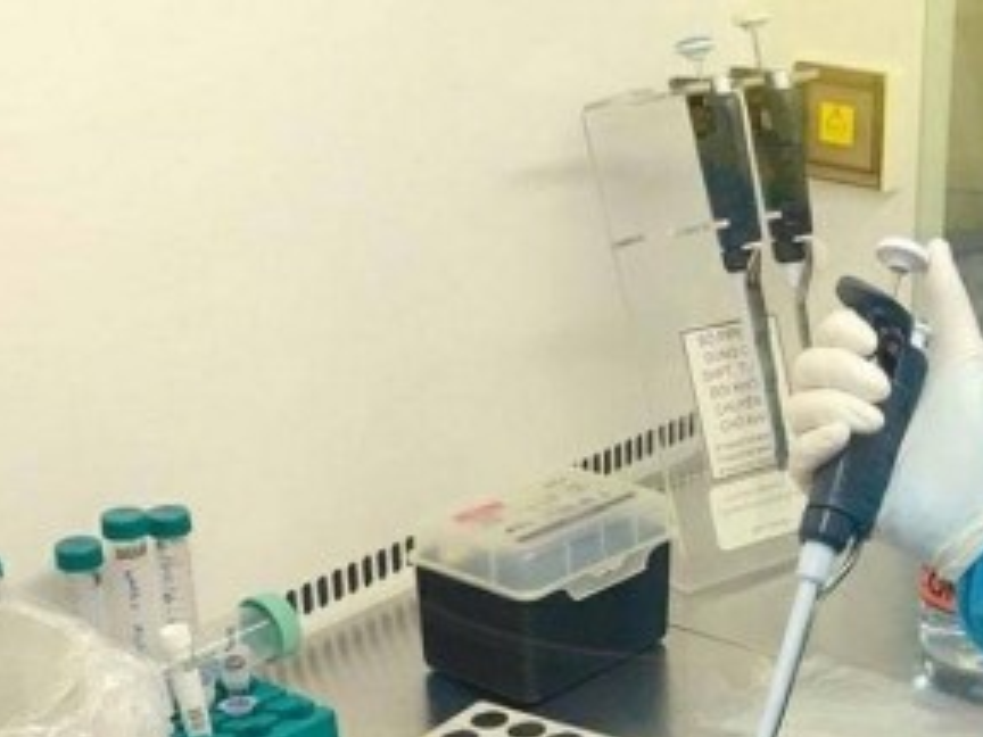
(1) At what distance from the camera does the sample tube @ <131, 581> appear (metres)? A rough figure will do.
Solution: 1.3
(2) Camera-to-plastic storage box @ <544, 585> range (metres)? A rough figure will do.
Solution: 1.3
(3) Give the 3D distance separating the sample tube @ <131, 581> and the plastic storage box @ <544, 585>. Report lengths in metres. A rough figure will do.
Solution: 0.2
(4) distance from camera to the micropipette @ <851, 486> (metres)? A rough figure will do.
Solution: 1.3
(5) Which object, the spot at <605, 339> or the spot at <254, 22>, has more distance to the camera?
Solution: spot at <605, 339>
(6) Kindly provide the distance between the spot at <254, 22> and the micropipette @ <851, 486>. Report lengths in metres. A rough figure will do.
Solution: 0.3
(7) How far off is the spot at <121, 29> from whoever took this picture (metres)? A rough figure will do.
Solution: 1.2
